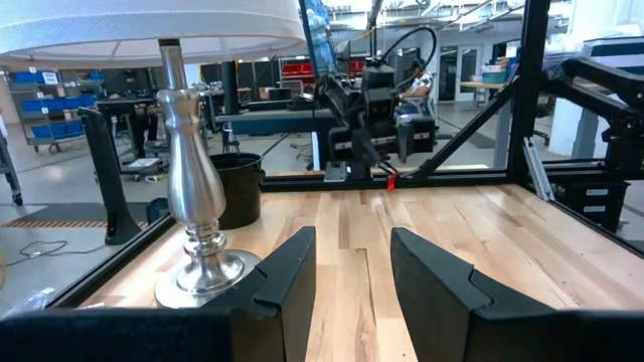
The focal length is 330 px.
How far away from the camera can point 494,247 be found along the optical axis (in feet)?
1.579

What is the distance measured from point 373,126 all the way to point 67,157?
5917mm

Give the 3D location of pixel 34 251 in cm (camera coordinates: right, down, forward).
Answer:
(-202.6, 47.4, 224.9)

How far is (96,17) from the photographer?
0.194 m

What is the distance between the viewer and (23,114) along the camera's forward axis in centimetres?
410.9

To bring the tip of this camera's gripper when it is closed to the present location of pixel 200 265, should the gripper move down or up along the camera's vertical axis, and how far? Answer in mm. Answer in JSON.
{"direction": "down", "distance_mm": 73}

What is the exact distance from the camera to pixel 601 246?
1.522 feet

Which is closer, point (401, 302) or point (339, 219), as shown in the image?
point (401, 302)

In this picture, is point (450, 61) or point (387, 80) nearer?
point (387, 80)

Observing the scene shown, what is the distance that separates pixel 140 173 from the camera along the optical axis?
4.004 m

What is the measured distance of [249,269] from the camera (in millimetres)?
384

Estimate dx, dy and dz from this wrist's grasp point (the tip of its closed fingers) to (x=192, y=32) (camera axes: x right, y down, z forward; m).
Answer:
(-0.096, -0.118, 0.101)

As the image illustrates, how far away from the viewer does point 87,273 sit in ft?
1.501

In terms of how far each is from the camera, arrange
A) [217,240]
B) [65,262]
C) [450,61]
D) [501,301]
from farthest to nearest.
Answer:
[450,61]
[65,262]
[217,240]
[501,301]

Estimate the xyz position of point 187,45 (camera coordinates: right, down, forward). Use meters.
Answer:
(-0.138, -0.140, 0.326)

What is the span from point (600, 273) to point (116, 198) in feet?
8.409

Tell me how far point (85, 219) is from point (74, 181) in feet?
4.630

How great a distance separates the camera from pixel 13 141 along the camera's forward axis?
14.347 ft

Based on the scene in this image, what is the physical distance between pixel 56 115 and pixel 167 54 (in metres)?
5.318

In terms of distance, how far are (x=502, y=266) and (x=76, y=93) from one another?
17.923ft

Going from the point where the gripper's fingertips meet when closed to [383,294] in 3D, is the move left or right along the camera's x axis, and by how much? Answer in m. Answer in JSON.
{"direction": "right", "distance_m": 0.059}

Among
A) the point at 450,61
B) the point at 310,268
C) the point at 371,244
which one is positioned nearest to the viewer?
the point at 310,268

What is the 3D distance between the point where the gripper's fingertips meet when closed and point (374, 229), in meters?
0.454

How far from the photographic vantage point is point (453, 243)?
495 millimetres

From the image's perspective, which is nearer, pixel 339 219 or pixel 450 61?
pixel 339 219

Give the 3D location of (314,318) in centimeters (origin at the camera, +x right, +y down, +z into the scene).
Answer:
(-1.1, 14.4, 35.0)

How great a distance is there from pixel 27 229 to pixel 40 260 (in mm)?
707
